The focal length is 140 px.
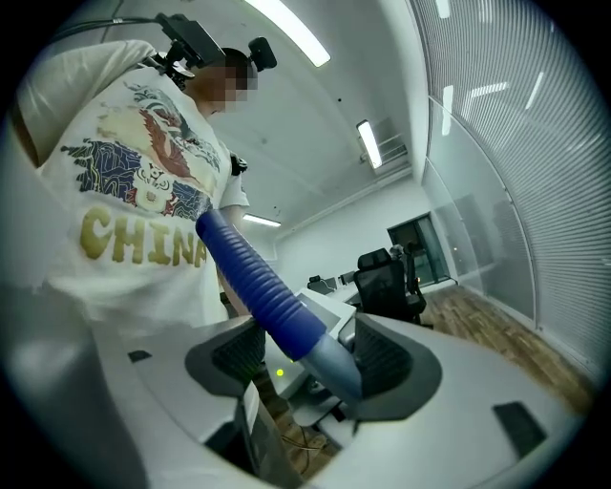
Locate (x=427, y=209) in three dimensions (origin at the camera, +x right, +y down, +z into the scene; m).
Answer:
(3.067, -0.915, 3.036)

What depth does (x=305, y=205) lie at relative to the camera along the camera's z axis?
4.838 m

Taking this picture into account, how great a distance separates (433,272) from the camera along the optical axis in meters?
3.101

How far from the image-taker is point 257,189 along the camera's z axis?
3553 mm

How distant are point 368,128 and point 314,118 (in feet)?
3.558

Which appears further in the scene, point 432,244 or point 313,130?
point 432,244

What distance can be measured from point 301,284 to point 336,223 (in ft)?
8.015

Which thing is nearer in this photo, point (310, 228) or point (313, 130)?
point (313, 130)

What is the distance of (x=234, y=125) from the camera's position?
1911mm

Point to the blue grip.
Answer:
(253,272)

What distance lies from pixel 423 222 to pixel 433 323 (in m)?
2.759

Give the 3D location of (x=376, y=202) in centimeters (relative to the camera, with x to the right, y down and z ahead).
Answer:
(194.2, -119.6, 377.5)

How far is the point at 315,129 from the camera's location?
2.423m

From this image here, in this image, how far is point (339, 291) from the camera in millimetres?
2378

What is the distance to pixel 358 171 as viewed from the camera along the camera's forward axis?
3786mm

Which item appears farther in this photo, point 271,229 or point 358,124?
point 271,229

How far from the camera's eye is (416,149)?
6.836 feet

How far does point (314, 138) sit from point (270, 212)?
8.915 feet
